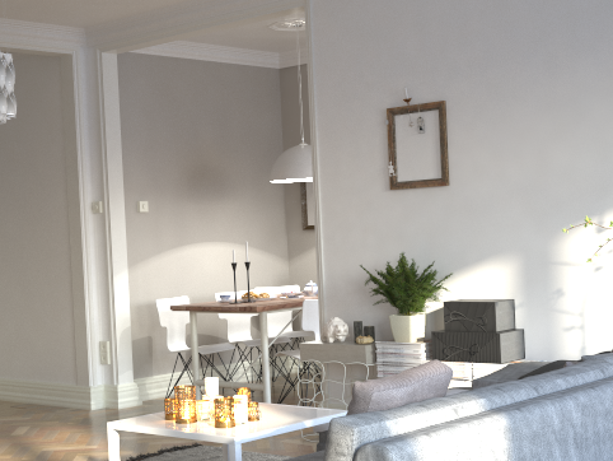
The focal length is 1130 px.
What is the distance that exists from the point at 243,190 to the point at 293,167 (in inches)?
52.9

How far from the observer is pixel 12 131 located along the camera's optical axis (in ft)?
28.7

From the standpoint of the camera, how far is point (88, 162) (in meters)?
8.28

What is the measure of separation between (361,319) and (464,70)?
1575 mm

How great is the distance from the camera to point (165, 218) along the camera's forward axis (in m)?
8.85

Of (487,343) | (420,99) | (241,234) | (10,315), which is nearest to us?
(487,343)

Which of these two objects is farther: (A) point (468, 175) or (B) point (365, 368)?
(B) point (365, 368)

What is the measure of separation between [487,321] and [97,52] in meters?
3.82

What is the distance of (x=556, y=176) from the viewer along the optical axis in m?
5.89

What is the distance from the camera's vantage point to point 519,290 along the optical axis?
6.04 meters

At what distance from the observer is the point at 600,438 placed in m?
3.57

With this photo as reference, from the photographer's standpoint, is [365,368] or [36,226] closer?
[365,368]

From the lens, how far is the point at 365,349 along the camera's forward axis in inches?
249

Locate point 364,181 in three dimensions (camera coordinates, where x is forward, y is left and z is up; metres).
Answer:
(6.69, -0.34, 0.29)

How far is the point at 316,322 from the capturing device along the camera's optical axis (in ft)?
24.4

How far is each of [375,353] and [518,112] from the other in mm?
1544

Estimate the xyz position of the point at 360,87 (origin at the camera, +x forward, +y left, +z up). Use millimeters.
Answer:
(6686, -315, 840)

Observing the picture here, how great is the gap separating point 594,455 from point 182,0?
4.80 metres

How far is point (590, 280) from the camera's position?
5.78 m

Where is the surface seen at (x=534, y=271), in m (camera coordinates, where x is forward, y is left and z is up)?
(5.98, -1.19, -0.22)

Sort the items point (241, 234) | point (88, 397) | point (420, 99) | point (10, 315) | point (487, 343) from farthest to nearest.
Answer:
point (241, 234)
point (10, 315)
point (88, 397)
point (420, 99)
point (487, 343)

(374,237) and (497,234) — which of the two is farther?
(374,237)

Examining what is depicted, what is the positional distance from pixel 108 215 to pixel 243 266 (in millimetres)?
1624
